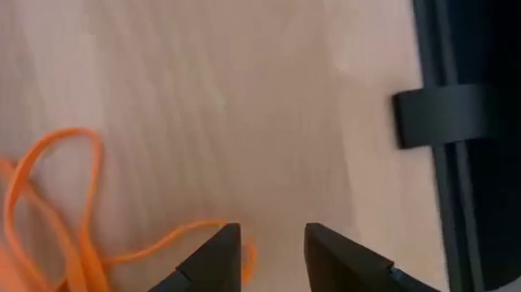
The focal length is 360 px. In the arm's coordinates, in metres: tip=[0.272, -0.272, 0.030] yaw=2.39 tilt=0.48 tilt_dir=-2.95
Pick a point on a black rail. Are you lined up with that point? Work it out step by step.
Black rail: at (455, 126)
Spot straight below the gripper: (242, 234)
Error right in the picture ≈ 0.093 m
Error up in the picture ≈ 0.045 m
Picture right, in the arm's axes = (cos(yaw), sin(yaw)) = (cos(2.39), sin(2.39)) = (-0.731, 0.683)
Picture up, in the arm's axes = (-sin(yaw), cos(yaw)) = (-0.683, -0.731)
Move = error right × picture right + error up × picture up = 0.093 × (-0.731, 0.683) + 0.045 × (-0.683, -0.731) = (-0.099, 0.031) m
Goal = tip + move = (0.272, -0.272) + (-0.099, 0.031) = (0.173, -0.241) m
Distance to move = √((-0.099)² + 0.031²) = 0.104 m
Lined up (within 0.02 m)? 0.104 ≥ 0.02, so no
